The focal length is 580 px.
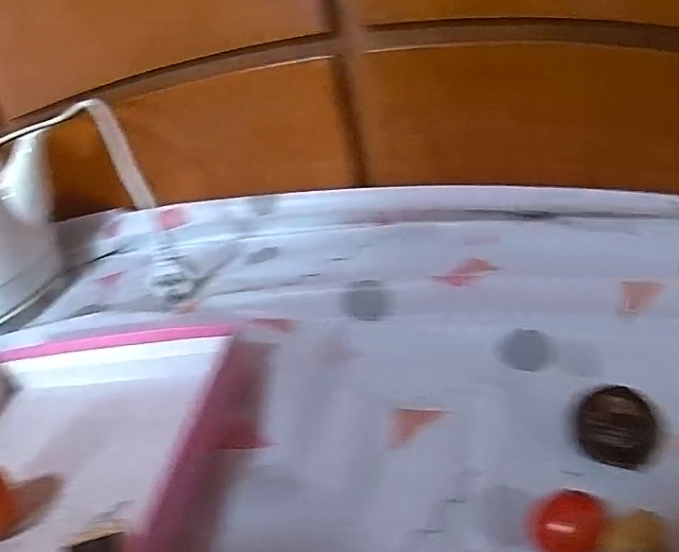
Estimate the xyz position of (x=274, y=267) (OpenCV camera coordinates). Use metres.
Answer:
(-0.048, -0.007, 0.430)

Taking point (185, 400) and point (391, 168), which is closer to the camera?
point (185, 400)

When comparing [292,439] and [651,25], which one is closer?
[292,439]

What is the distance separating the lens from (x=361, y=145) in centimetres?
48.3

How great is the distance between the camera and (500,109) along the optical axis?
17.17 inches

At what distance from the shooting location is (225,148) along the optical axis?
19.89 inches

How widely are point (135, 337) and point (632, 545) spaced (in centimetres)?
27.6

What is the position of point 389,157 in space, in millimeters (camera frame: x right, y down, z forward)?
(41, -100, 479)

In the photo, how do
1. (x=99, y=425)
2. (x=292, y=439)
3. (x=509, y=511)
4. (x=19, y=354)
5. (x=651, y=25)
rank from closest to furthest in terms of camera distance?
(x=509, y=511), (x=292, y=439), (x=99, y=425), (x=19, y=354), (x=651, y=25)

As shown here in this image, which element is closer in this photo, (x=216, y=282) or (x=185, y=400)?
(x=185, y=400)

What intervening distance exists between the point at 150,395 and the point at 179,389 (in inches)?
0.71

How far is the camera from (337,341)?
13.05 inches

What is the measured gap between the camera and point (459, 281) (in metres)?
0.33

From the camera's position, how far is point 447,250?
0.40m

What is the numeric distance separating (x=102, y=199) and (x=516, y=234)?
0.39 metres

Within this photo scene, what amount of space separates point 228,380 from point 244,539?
0.09m

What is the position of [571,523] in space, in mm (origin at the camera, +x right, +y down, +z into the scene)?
(84, 84, 182)

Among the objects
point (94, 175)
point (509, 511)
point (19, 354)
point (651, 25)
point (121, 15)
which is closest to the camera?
point (509, 511)

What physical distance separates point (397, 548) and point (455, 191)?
0.31 metres

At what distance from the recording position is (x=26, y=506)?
9.56 inches

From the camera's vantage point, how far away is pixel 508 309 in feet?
1.07

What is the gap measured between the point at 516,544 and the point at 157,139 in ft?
1.50

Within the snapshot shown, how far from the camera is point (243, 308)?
1.205 feet
